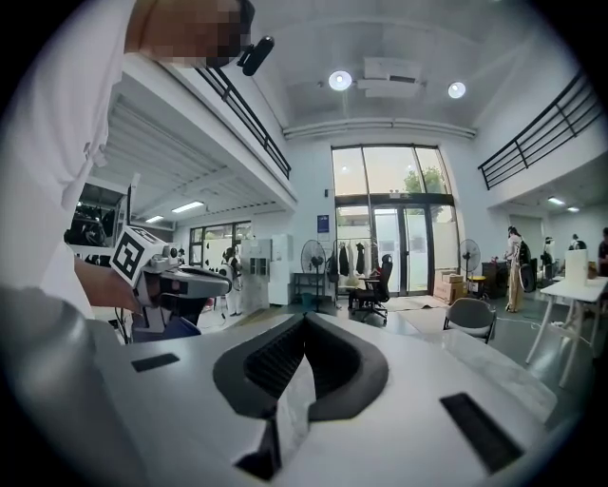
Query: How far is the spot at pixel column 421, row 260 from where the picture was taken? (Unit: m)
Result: around 2.94 meters
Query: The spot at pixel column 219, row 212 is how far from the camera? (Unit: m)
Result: around 4.07 meters
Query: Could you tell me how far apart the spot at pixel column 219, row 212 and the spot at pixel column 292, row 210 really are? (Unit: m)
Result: around 2.42 meters
